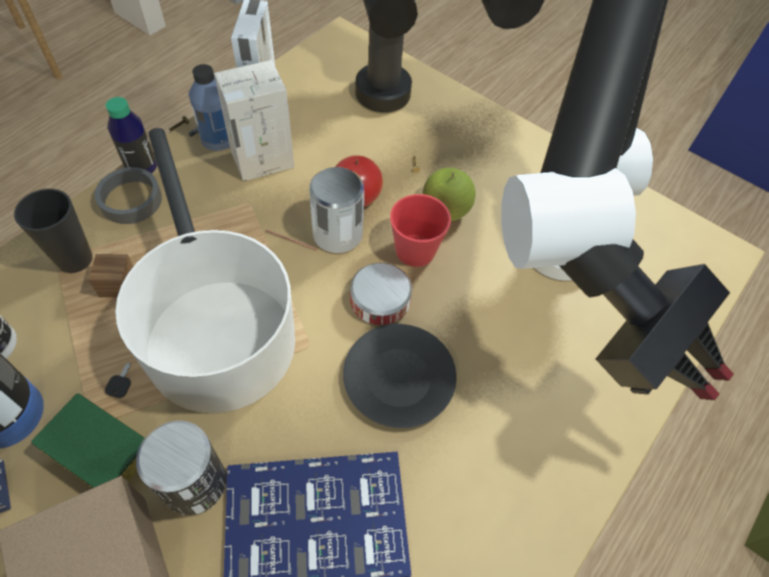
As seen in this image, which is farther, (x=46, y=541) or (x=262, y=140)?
(x=262, y=140)

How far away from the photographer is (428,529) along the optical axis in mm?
720

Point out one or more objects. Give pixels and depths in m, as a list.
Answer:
- book [316, 518]: 0.710 m
- cube [110, 273]: 0.833 m

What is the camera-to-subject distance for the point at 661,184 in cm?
229.5

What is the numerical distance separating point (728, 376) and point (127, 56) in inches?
101.63

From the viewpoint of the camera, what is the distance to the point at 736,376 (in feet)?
6.19

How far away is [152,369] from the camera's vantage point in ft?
2.28

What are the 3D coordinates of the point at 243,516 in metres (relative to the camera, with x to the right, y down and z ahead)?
(-0.158, 0.257, 0.707)

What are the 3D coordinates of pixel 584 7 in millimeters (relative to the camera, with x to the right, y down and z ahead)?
(914, -1282, 2864)

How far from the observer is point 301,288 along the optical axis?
887 mm

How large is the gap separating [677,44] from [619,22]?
2.56 meters

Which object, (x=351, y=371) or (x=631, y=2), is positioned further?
(x=351, y=371)

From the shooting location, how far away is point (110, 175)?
95.0cm

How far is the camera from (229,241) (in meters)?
0.80

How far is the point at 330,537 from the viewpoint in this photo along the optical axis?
0.70 metres

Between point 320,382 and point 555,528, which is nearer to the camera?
point 555,528

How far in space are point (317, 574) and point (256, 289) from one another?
380 millimetres

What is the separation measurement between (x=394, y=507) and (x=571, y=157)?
431mm
